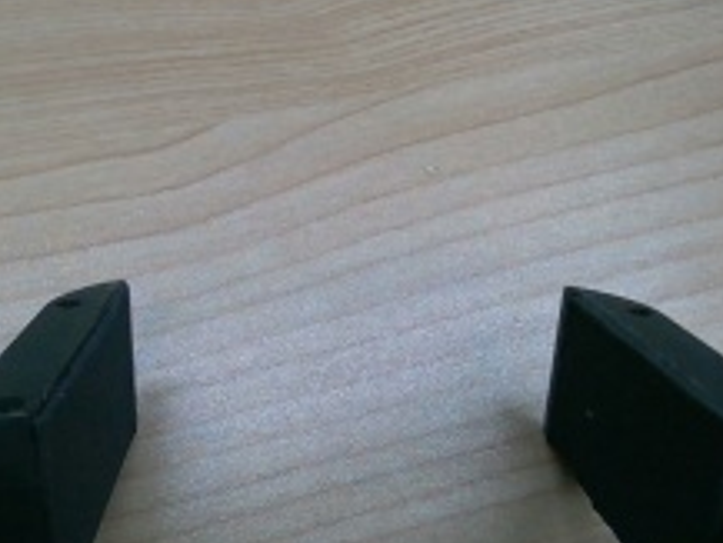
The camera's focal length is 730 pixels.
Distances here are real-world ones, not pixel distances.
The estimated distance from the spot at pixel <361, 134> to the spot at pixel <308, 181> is 1.5 cm.
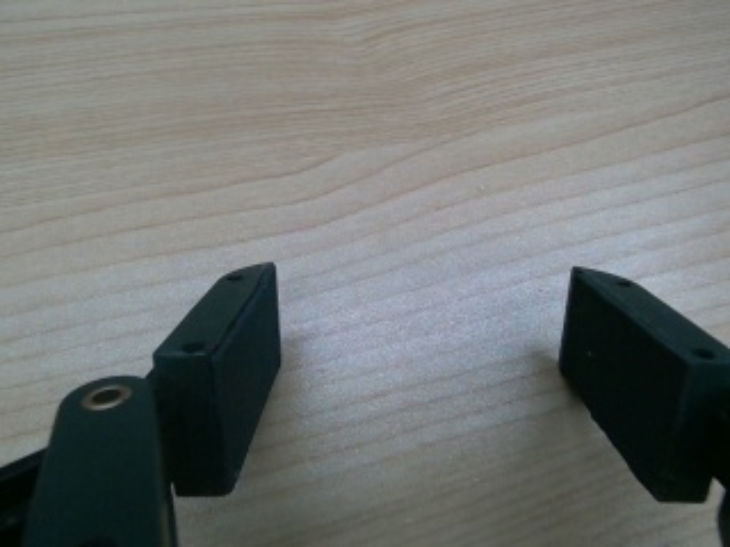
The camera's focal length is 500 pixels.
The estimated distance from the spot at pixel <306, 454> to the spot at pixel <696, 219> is 11.7 cm.
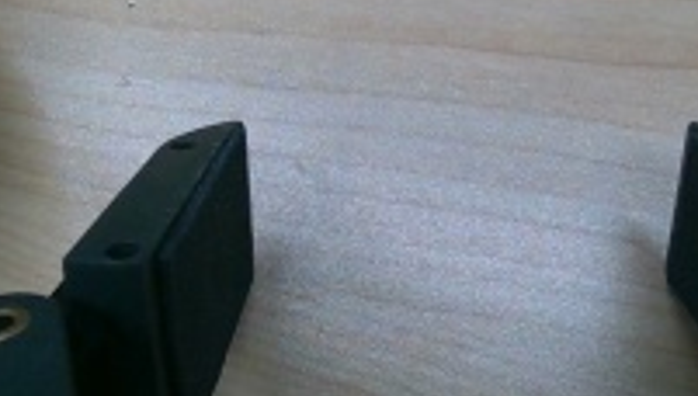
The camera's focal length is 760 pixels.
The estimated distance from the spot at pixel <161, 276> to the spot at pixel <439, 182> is 5.7 cm.
